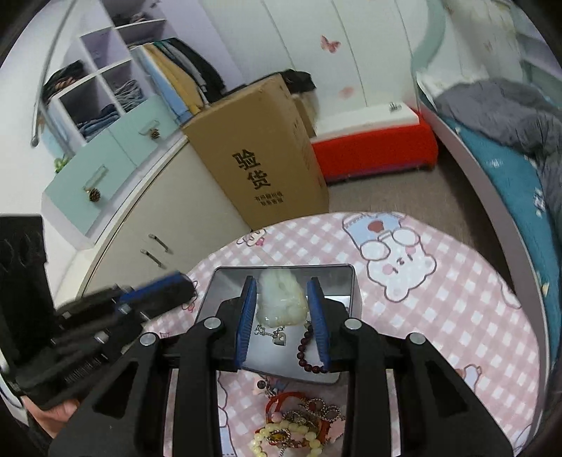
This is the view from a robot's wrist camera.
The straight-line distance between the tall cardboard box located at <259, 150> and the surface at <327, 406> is 90.2 centimeters.
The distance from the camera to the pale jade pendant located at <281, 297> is 12.5 centimeters.
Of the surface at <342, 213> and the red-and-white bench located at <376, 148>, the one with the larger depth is the red-and-white bench located at <376, 148>.
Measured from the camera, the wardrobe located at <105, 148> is 60.0 centimeters away.
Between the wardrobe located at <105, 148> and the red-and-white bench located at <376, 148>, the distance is 134.8 centimeters.
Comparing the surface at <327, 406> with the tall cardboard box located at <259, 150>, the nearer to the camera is the surface at <327, 406>.
